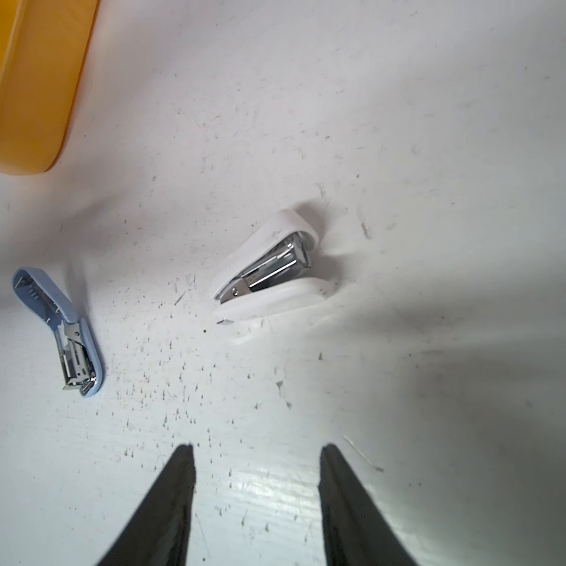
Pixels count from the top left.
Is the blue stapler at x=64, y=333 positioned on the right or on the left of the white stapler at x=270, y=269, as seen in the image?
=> left
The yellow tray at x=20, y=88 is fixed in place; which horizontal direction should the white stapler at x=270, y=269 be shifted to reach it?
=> left
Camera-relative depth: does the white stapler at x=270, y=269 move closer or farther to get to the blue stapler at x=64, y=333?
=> farther
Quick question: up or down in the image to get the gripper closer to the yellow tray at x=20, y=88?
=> up
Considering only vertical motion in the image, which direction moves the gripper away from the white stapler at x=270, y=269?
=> down
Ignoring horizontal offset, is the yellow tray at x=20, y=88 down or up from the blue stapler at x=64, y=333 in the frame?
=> up
